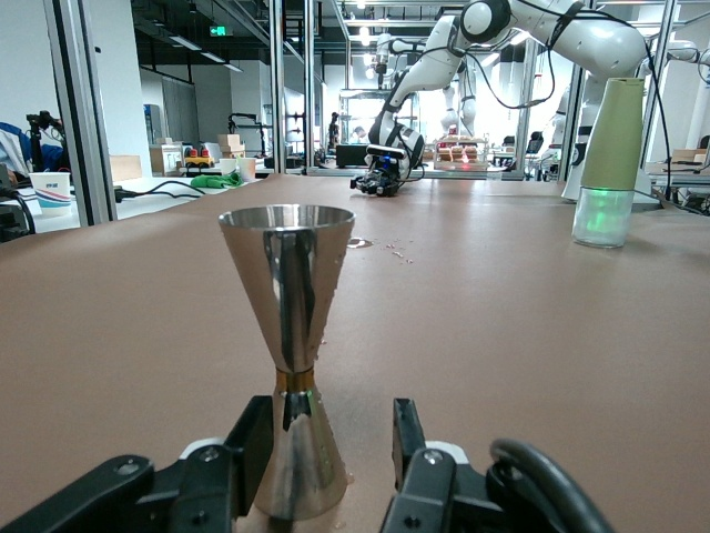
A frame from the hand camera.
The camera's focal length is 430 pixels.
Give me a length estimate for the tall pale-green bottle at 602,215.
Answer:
roughly 0.229 meters
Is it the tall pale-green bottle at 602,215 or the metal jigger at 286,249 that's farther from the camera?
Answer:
the tall pale-green bottle
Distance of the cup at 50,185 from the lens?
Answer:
roughly 0.875 meters
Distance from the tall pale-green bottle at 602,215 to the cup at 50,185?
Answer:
roughly 1.024 meters
